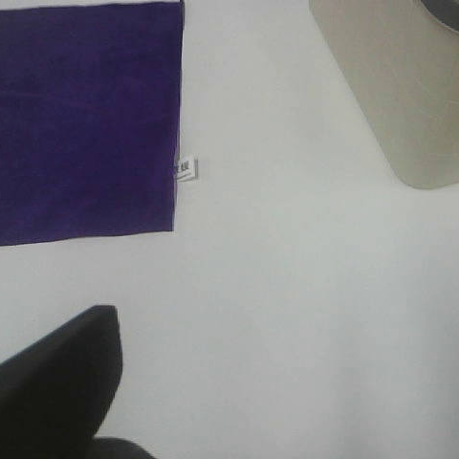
The forward distance from the fingertips along the tool axis to the small white tag near (x=185, y=169) is 34.2 centimetres.
The arm's lateral step to align the jaws with the small white tag near (x=185, y=169) is 10.1 centimetres left.
